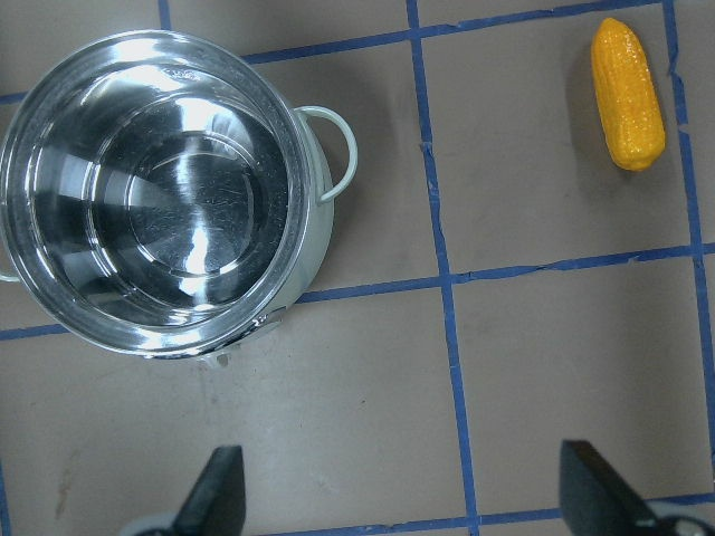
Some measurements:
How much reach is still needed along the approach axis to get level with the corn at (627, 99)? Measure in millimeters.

In the gripper's forward direction, the gap from the tips to the corn at (627, 99) measures 302 millimeters.

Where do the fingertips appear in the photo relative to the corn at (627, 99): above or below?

The fingertips appear below the corn at (627, 99) in the photo.

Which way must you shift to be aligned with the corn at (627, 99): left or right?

Relative to the end effector, the corn at (627, 99) falls on the right.

